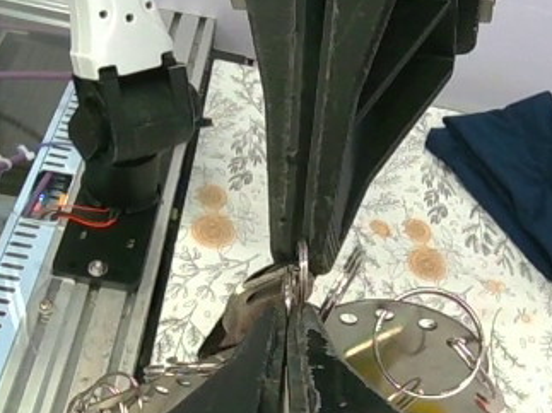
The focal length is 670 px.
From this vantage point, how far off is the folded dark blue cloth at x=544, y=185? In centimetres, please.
69.1
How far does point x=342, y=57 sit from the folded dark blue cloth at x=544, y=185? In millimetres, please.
604
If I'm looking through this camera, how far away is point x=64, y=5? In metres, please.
0.774
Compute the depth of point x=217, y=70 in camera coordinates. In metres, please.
0.757
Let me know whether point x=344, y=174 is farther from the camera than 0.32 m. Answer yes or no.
no
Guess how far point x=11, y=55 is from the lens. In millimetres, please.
716
